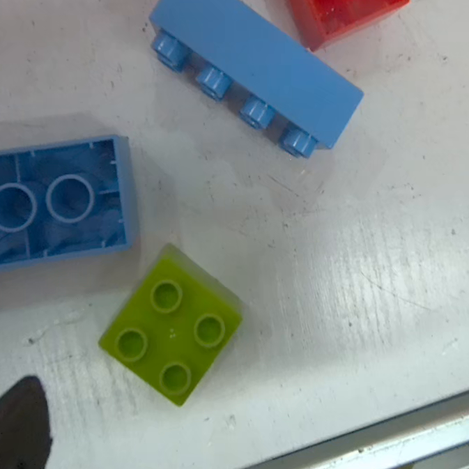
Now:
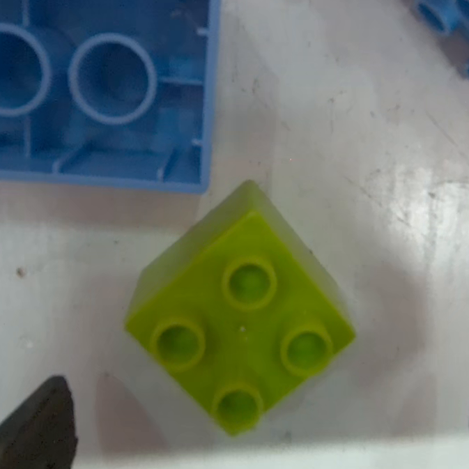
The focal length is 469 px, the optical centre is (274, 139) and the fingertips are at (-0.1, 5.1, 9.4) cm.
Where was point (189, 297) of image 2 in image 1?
[133, 314]
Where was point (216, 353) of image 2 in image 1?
[155, 345]
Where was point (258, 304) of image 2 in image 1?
[173, 307]
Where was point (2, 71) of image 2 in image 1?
[10, 209]
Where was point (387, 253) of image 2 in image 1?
[268, 269]
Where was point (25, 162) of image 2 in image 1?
[28, 256]
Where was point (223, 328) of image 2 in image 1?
[156, 328]
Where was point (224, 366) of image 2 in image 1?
[161, 352]
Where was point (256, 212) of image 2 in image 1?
[167, 257]
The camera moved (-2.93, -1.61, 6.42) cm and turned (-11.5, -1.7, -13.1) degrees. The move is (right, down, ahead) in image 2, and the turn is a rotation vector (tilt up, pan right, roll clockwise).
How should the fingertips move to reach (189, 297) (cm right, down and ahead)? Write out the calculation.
Match in image 1: (133, 314)
Lens distortion: small
Without the rotation = (133, 314) rotated by (11.5, 1.7, 13.1) degrees = (130, 180)
Disparity in y = 180 − 297 = -117 px
Pixels from centre = 180 − 139 = 41 px
Depth = (focal length × move down − pixels from centre × move ahead) / disparity = (469 × (-1.61) − 41 × 6.42) / (-117) = (-755.09 − 263.22) / (-117) = -1018.31 / (-117) = 8.7 cm
Right of the camera ≈ -1.6 cm
Down from the camera ≈ 2.7 cm
From the fingertips = (right, down, depth) − fingertips = (-1.6, 2.7, 8.7) − (-0.1, 5.1, 9.4) = (-1.5, -2.4, -0.7) cm
Is that point where the fingertips would close? no
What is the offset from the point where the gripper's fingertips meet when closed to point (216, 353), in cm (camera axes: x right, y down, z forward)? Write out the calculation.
Match in image 1: (155, 345)
Lens distortion: small
Without the rotation = (155, 345) rotated by (11.5, 1.7, 13.1) degrees = (146, 212)
Disparity in y = 212 − 353 = -141 px
Pixels from centre = 212 − 139 = 73 px
Depth = (focal length × move down − pixels from centre × move ahead) / disparity = (469 × (-1.61) − 73 × 6.42) / (-141) = (-755.09 − 468.66) / (-141) = -1223.75 / (-141) = 8.7 cm
Right of the camera ≈ -1.1 cm
Down from the camera ≈ 3.7 cm
From the fingertips = (right, down, depth) − fingertips = (-1.1, 3.7, 8.7) − (-0.1, 5.1, 9.4) = (-1.0, -1.4, -0.7) cm
Is that point where the fingertips would close? maybe
